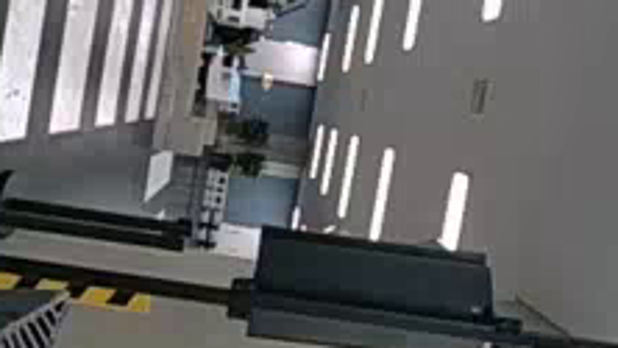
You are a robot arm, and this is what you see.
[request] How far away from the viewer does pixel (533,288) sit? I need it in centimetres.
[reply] 321.4 centimetres
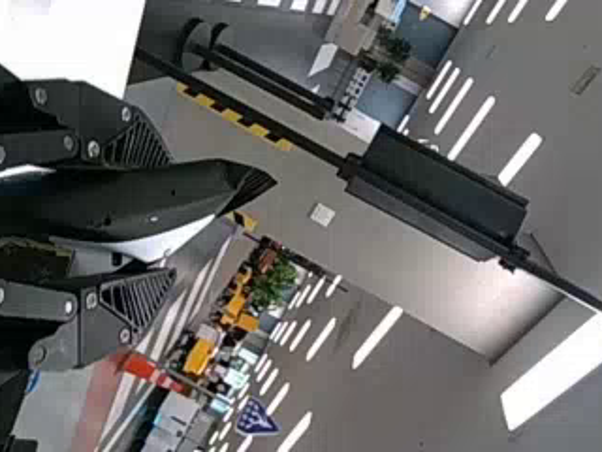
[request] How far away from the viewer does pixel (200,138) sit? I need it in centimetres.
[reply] 259.2 centimetres
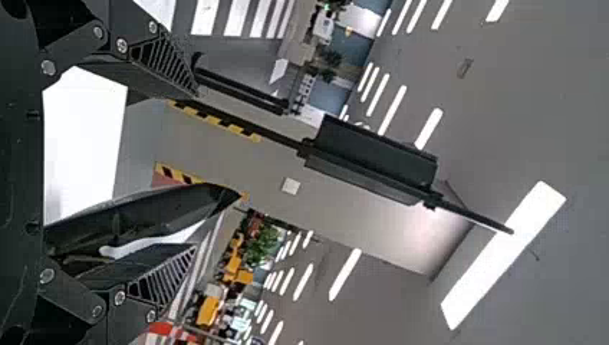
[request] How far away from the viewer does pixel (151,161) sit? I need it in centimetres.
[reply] 247.3 centimetres
